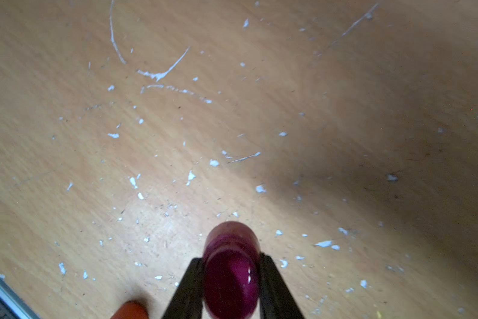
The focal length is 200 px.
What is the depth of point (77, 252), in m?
0.20
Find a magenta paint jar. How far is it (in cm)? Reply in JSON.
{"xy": [232, 245], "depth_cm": 8.6}
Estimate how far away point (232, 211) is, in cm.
19.1
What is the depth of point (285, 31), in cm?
19.3
